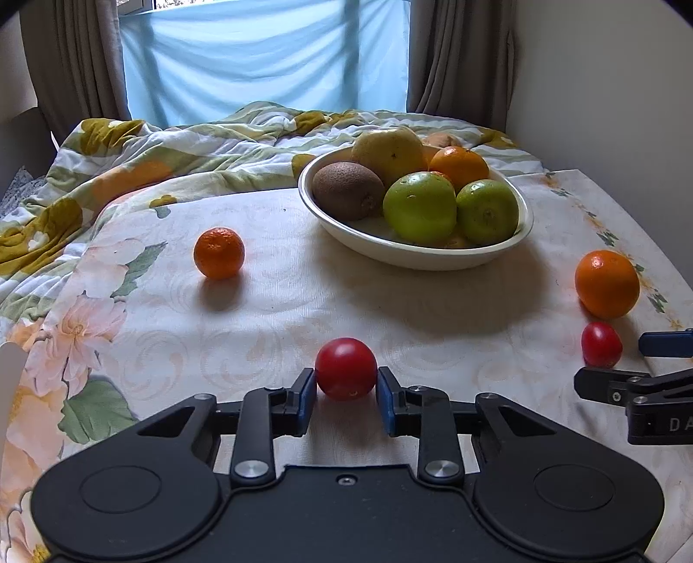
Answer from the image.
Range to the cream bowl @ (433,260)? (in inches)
roughly 7.7 inches
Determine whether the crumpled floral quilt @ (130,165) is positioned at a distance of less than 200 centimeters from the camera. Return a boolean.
true
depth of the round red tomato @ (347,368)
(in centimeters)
roughly 13.9 centimeters
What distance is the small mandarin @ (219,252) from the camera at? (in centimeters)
roughly 20.2 centimeters
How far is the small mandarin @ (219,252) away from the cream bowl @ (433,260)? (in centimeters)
roughly 13.9 centimeters
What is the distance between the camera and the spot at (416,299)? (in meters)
roughly 0.208 meters
